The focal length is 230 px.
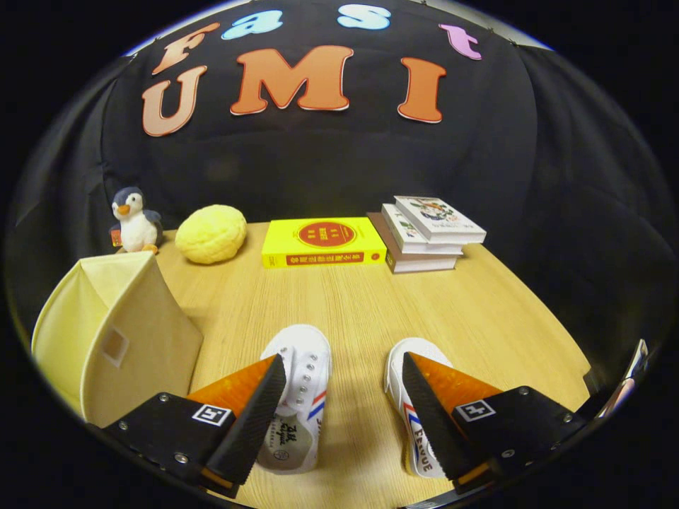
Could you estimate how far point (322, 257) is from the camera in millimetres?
474

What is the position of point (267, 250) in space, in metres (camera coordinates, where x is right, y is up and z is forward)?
(-0.148, 0.010, 0.462)

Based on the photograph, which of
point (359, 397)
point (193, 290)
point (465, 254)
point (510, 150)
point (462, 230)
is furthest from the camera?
point (510, 150)

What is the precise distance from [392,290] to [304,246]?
208 mm

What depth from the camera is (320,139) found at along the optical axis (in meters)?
0.624

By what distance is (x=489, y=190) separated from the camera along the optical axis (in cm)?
71.8

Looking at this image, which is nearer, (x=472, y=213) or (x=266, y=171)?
(x=266, y=171)

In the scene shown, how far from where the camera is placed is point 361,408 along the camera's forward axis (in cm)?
21.0

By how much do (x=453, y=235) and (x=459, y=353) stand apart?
277mm

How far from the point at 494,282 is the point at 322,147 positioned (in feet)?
2.057

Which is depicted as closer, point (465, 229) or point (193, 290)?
point (193, 290)

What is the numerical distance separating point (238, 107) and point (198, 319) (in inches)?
27.05

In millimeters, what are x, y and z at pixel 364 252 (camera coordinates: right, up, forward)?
(52, 4, 483)

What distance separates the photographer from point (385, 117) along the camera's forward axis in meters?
0.583

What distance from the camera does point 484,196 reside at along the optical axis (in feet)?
2.399

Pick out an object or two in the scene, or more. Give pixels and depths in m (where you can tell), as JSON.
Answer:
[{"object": "closed storage box", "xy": [118, 336]}, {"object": "desk", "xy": [362, 311], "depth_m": 0.366}]

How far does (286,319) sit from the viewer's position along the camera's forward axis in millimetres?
346

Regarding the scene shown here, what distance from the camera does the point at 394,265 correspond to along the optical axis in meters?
0.458
